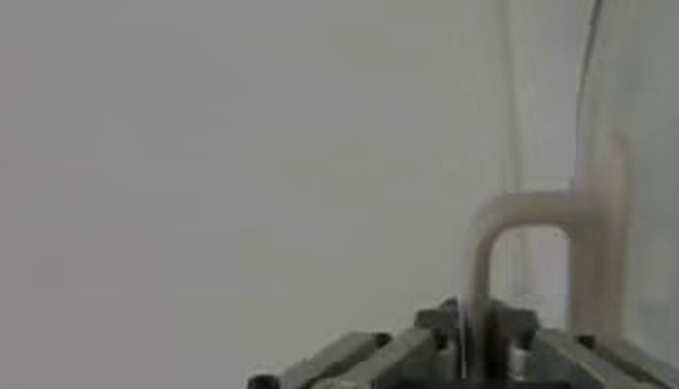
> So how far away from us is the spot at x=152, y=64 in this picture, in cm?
59.7cm.
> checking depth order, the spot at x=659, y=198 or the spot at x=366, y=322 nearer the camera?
The spot at x=659, y=198.
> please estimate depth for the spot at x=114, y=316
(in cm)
62.2cm.
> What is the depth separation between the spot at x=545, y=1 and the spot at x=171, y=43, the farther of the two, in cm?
13.9cm.
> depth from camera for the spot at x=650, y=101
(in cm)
30.4cm.
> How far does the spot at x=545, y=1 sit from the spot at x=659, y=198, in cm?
20.1cm.
